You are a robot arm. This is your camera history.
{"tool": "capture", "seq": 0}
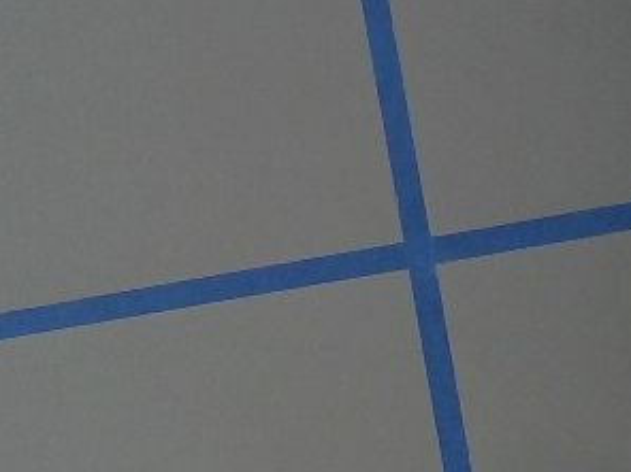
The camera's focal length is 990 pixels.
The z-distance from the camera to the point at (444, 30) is 37.0 centimetres.
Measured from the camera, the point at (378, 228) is 36.3 centimetres away.
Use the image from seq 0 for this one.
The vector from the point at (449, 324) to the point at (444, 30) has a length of 10.8 centimetres.
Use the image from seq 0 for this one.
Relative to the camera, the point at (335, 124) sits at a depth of 36.9 centimetres.
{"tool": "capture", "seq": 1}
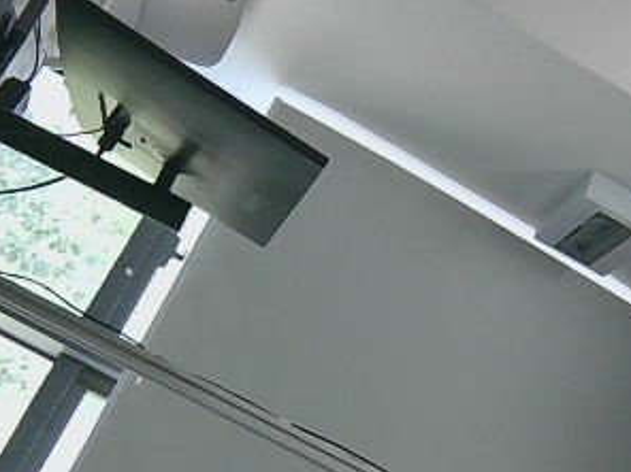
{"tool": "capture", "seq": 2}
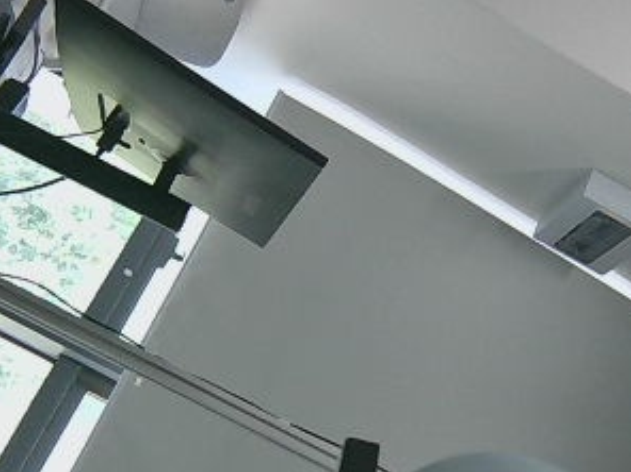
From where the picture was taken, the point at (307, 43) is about 271.4 centimetres away.
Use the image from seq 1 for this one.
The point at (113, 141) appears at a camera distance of 128.0 centimetres.
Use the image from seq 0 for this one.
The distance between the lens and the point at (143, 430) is 36.1 centimetres.
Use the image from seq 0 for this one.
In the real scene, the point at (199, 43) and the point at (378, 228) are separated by 9.6 centimetres, point to point.
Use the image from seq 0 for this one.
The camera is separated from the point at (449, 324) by 35.8 centimetres.
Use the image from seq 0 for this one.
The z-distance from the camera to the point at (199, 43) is 37.5 centimetres.
